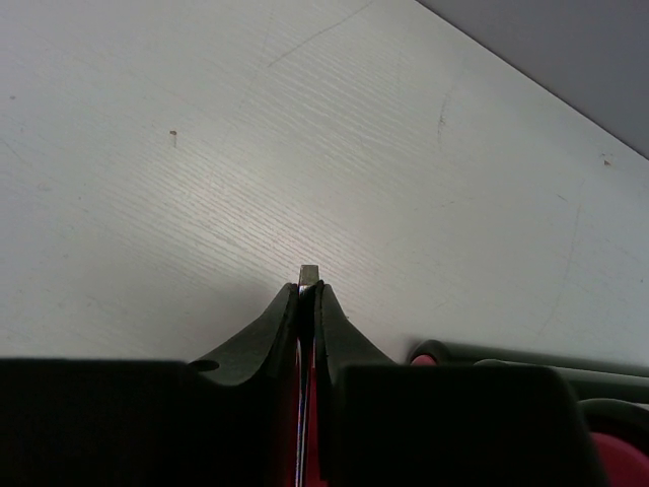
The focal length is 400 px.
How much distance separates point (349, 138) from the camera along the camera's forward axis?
254mm

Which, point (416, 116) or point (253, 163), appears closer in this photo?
point (253, 163)

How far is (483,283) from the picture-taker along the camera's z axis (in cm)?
26.4

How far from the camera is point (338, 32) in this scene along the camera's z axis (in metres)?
0.258

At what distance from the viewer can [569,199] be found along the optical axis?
28.1 centimetres

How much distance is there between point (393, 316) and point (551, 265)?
12.0cm

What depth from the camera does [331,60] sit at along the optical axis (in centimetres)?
25.6

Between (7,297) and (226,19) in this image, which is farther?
(226,19)

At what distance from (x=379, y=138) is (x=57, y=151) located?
191 mm

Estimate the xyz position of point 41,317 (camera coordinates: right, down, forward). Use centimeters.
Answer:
(-15.5, 3.7, 21.5)

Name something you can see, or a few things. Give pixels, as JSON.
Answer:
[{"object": "thin metal screwdriver shaft", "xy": [309, 272]}]

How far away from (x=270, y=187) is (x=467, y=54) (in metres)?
0.169

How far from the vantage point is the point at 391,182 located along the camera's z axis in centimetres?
25.7

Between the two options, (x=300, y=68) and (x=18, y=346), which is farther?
(x=300, y=68)

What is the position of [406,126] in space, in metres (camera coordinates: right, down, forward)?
(0.054, -0.081, 0.262)

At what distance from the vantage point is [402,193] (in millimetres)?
258

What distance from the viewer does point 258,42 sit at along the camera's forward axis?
0.814 ft

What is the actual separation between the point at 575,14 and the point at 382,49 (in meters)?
0.114
